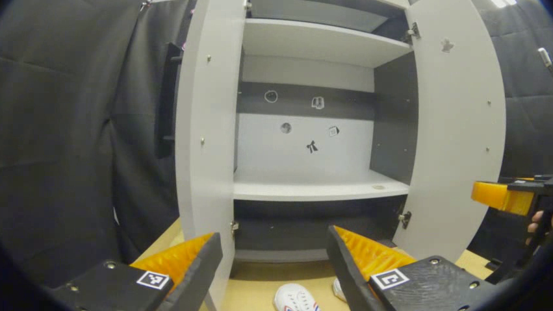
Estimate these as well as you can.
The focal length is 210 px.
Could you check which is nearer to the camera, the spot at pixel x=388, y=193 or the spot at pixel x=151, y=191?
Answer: the spot at pixel x=388, y=193
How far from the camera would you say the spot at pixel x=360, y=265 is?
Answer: 94 mm
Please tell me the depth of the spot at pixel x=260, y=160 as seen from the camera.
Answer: 539 mm
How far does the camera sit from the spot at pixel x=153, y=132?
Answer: 678 mm
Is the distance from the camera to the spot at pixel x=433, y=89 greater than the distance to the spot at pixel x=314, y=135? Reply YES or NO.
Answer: NO
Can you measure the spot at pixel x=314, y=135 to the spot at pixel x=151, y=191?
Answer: 657 mm
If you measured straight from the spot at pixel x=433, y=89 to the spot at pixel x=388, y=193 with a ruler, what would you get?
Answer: 250 mm
